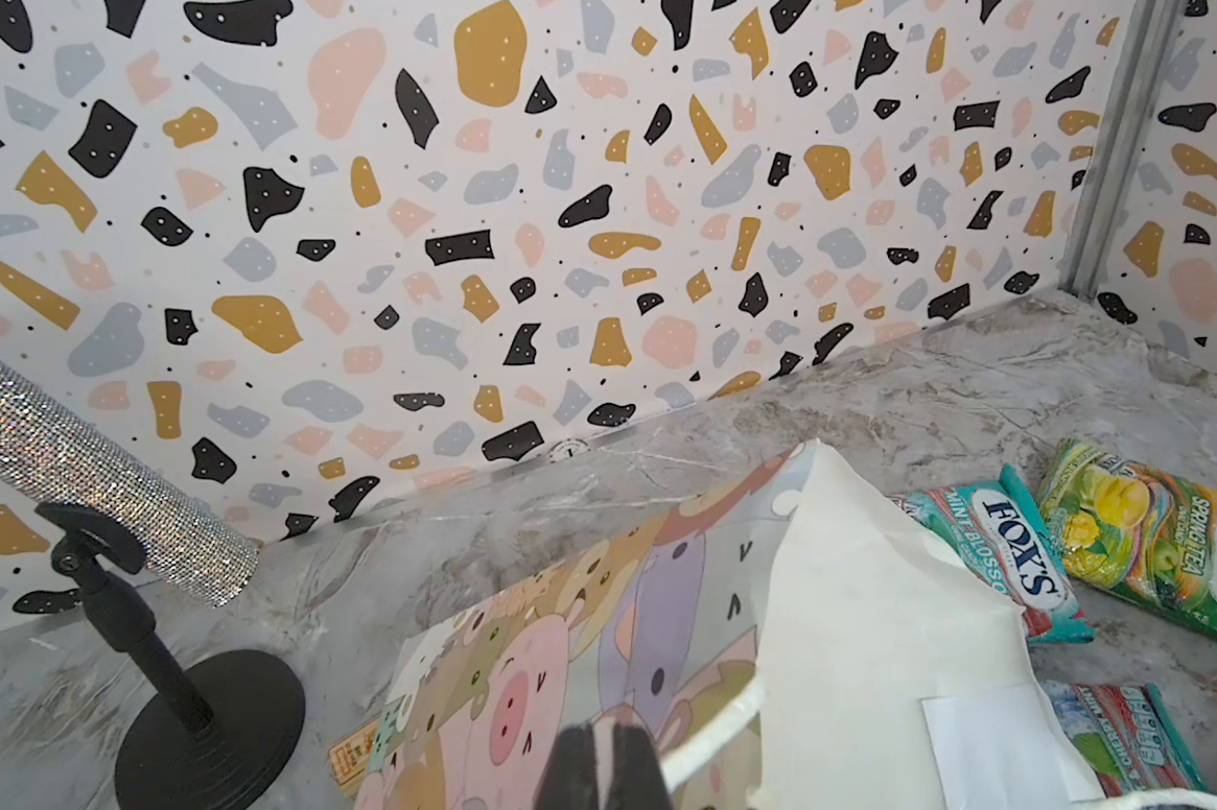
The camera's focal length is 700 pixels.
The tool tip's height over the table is 13.2 in.
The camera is 16.9 in above the table.
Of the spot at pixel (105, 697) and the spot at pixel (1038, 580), the spot at pixel (1038, 580) is higher.
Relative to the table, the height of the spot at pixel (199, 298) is 8.3 in.
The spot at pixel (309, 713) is 0.0 in above the table.
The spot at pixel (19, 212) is 11.5 in above the table.
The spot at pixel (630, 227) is 6.9 in above the table.
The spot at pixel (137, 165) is 11.9 in above the table.
